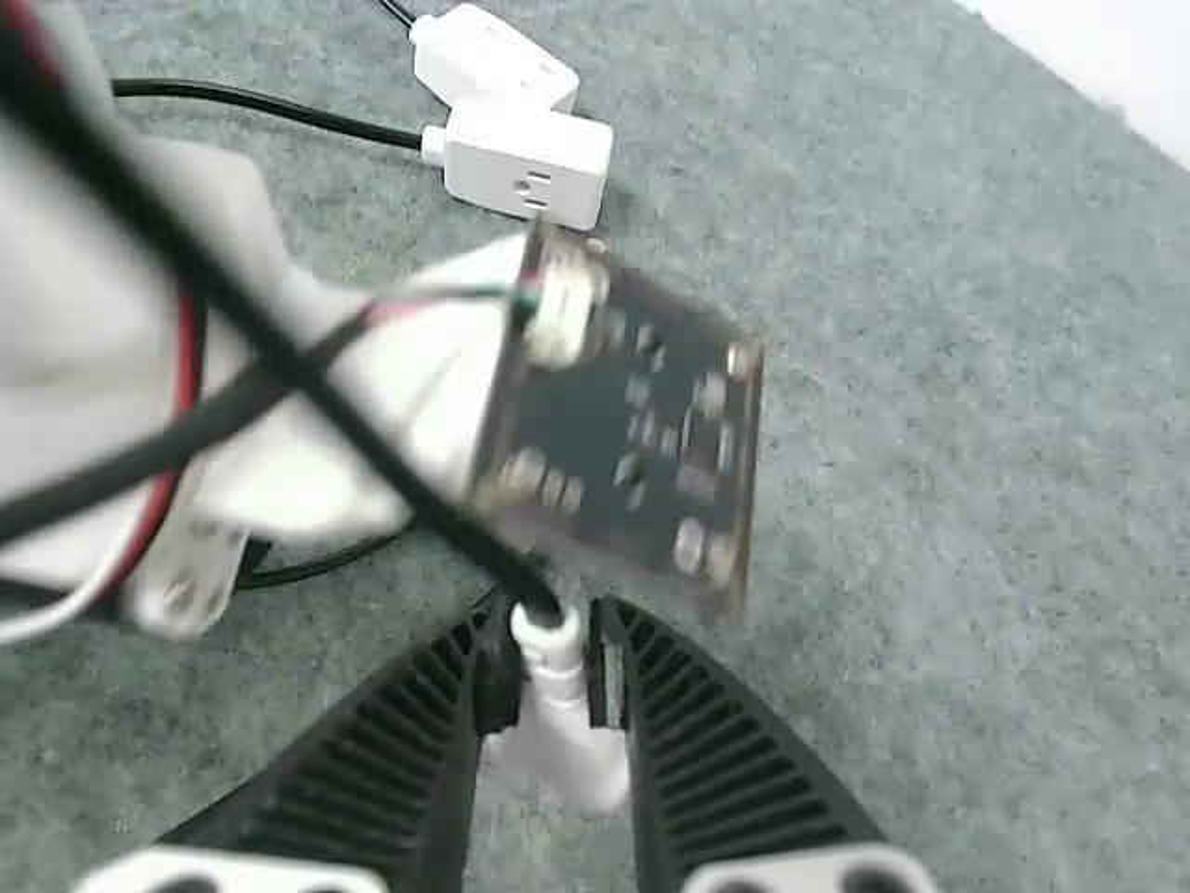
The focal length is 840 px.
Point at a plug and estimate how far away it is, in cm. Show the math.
Position in the image: (517, 159)
Edge pixels: (422, 136), (604, 180)
Span in the image = sqrt((604 - 422)^2 + (180 - 136)^2) = 187 px
Real span: about 6.1 cm
Distance = focal length * real span / span in the image = 840 * 6.1 / 187 = 27.4 cm
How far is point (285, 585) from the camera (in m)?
0.22
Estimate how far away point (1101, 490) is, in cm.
29.8
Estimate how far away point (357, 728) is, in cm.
9.2
